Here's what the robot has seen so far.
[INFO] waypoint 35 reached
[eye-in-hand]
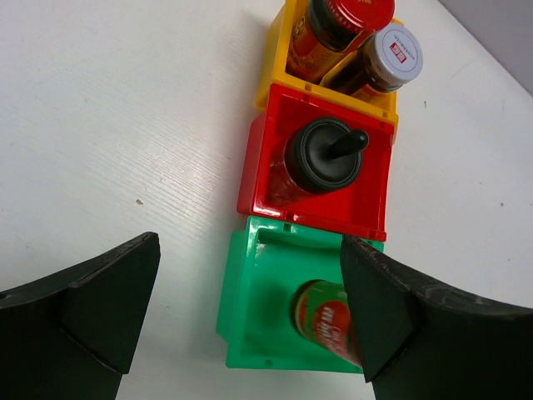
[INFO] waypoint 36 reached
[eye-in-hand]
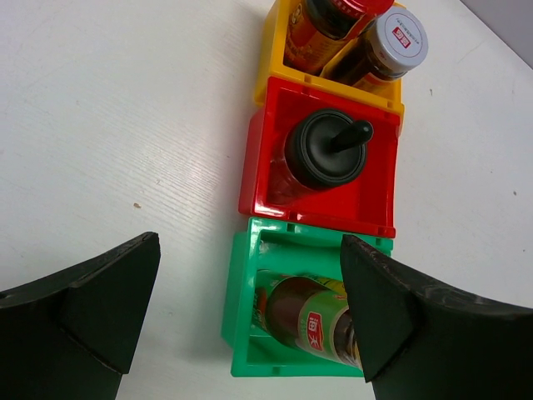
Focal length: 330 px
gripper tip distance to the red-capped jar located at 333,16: 19.8 cm
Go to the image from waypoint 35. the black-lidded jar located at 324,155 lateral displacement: right: 5.6 cm
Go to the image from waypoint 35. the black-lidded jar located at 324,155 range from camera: 26.1 cm
